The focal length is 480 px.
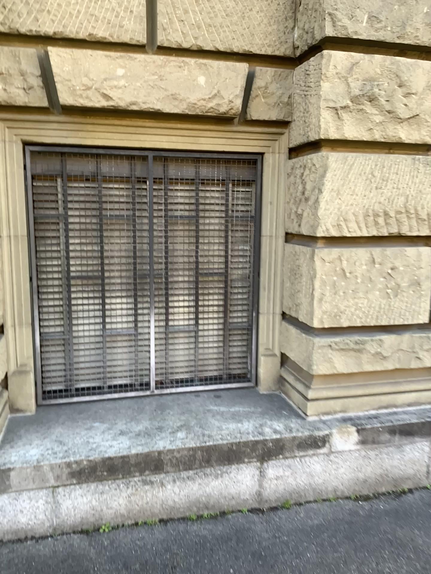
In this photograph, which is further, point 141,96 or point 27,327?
point 27,327

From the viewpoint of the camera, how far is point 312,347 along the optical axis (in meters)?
2.69

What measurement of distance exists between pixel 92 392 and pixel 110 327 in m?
0.44

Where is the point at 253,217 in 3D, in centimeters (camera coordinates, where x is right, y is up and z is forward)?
(26, 42, 314)

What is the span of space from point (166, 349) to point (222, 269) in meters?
0.65

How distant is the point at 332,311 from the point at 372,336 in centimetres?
30

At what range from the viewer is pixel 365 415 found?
112 inches

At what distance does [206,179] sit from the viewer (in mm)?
3027

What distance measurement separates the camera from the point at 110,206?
9.57 feet

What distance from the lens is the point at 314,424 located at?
107 inches

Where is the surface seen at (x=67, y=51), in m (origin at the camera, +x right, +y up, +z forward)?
(-0.76, 1.19, 2.48)

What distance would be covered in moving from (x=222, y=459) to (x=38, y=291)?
4.73 ft

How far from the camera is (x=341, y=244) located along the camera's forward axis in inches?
105

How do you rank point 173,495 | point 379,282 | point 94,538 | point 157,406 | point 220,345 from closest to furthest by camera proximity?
point 94,538 < point 173,495 < point 379,282 < point 157,406 < point 220,345

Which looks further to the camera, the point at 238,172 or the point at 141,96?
the point at 238,172

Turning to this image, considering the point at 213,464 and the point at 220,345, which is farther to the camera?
the point at 220,345

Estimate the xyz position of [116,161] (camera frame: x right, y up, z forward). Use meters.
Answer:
(-0.58, 0.71, 2.86)

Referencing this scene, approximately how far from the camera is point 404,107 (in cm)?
261

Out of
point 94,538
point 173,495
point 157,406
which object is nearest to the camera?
point 94,538

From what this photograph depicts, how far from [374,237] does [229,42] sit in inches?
54.4

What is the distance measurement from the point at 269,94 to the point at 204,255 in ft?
3.47

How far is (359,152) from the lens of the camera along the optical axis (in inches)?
102

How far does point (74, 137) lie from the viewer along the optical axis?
2.64 meters
